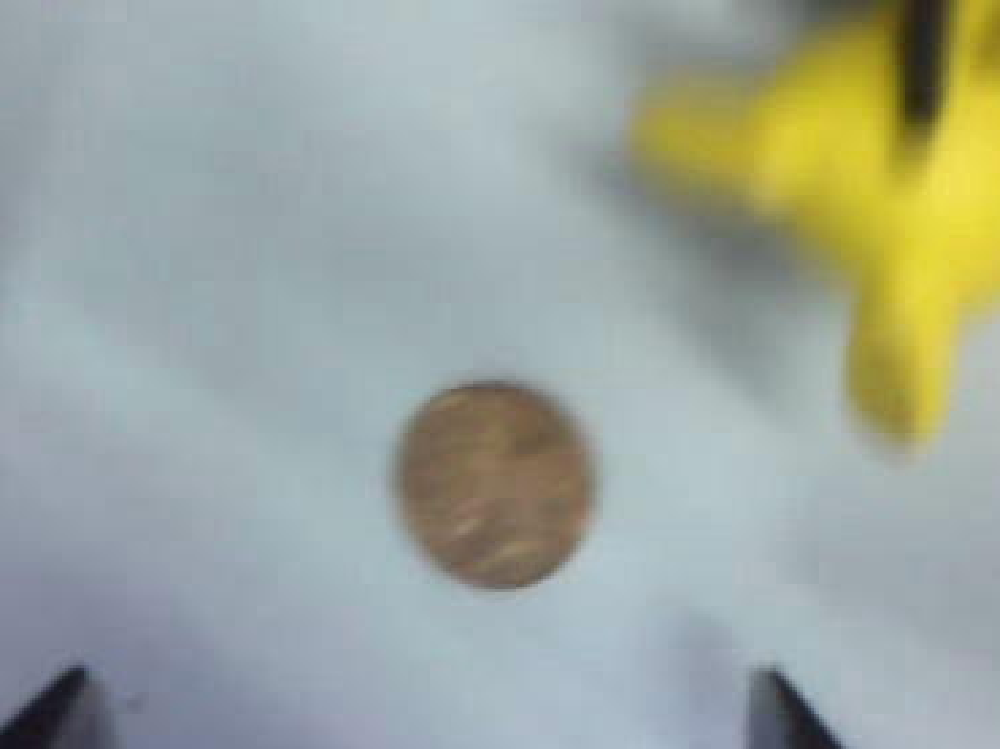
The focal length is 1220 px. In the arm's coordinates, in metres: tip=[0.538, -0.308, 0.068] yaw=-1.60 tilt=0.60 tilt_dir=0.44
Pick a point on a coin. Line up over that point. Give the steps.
Coin: at (495, 471)
Spot straight below the gripper: (516, 599)
Gap right in the picture ≈ -0.002 m
Gap up in the picture ≈ 0.012 m
Picture right, in the arm's axes = (cos(yaw), sin(yaw)) = (cos(-1.60), sin(-1.60)) = (-0.029, -1.000)
Picture up, in the arm's axes = (-sin(yaw), cos(yaw)) = (1.000, -0.029)
Move = gap right × picture right + gap up × picture up = -0.002 × (-0.029, -1.000) + 0.012 × (1.000, -0.029) = (0.012, 0.002) m
Target = tip + move = (0.538, -0.308) + (0.012, 0.002) = (0.550, -0.306) m
Length of the move = √(0.012² + 0.002²) = 0.012 m
Already lined up (within 0.02 m)? 0.012 < 0.02, so yes
